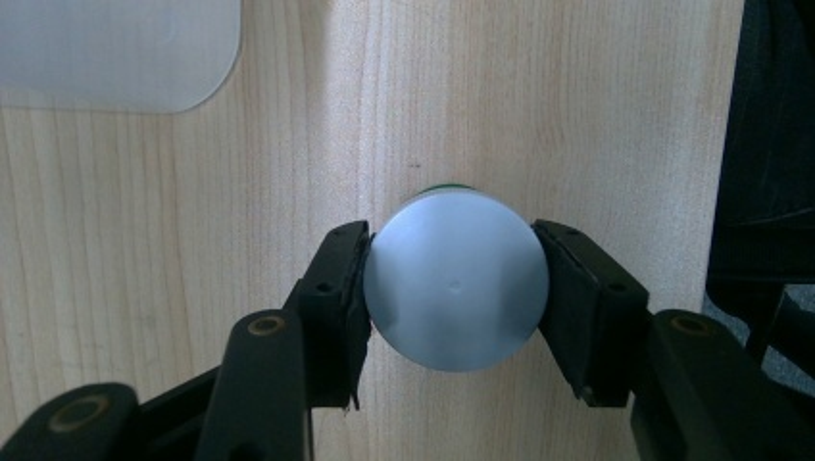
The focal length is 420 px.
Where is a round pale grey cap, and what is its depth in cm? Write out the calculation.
Location: (454, 317)
Endpoints: (373, 240), (536, 321)
Size in the image = sqrt((536 - 373)^2 + (321 - 240)^2) = 182 px
Actual size: about 3.8 cm
Depth = focal length * actual size / size in the image = 420 * 3.8 / 182 = 8.8 cm
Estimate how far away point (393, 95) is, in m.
0.137
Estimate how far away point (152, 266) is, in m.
0.153
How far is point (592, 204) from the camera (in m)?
0.137
